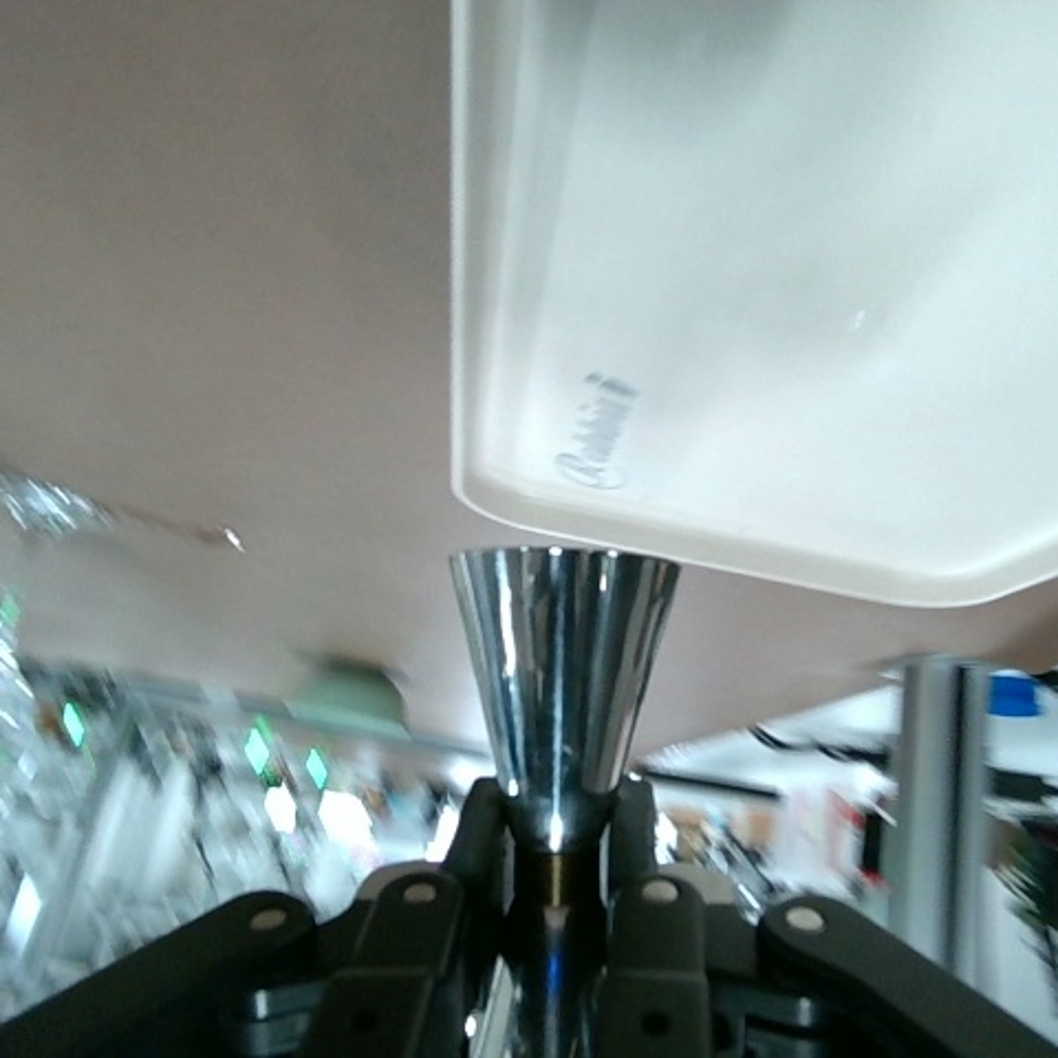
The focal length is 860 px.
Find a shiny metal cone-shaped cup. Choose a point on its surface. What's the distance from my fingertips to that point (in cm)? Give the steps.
Where the fingertips would meet: pixel (559, 861), depth ~ 16.4 cm
Shiny metal cone-shaped cup: pixel (565, 622), depth ~ 13.5 cm
Ahead = object depth - fingertip depth = 13.5 - 16.4 = -2.9 cm
Right of the fingertips ~ 0.3 cm
Down from the fingertips ~ -4.9 cm
Straight-line distance = sqrt(ahead**2 + right**2 + down**2) = sqrt((-2.9)**2 + 0.3**2 + (-4.9)**2) = 5.7 cm
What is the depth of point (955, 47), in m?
0.14
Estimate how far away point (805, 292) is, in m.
0.20
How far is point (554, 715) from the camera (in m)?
0.14
